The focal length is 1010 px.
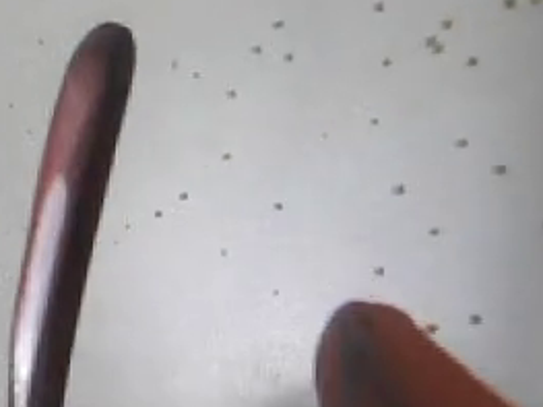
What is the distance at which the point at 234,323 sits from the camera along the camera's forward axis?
0.22 m

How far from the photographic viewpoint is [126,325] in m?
0.25

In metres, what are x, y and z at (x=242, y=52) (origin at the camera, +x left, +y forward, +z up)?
(0.006, 0.214, 0.032)

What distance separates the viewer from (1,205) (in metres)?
0.31

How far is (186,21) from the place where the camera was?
0.23m

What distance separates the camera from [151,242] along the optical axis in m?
0.24

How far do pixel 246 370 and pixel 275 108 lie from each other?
0.06 m

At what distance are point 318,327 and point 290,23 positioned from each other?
6.0cm

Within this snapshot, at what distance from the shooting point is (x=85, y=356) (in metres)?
0.27

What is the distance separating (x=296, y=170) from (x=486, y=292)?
1.90 inches

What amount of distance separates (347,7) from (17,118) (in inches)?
5.52

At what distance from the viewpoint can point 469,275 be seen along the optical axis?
17.2cm

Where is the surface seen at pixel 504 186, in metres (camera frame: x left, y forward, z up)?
(-0.036, 0.166, 0.003)

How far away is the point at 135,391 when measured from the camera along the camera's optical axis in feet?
0.83

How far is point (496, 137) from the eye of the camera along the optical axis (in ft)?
0.55

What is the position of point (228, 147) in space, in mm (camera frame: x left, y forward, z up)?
(9, 219, 12)

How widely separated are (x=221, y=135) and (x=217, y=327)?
42 millimetres
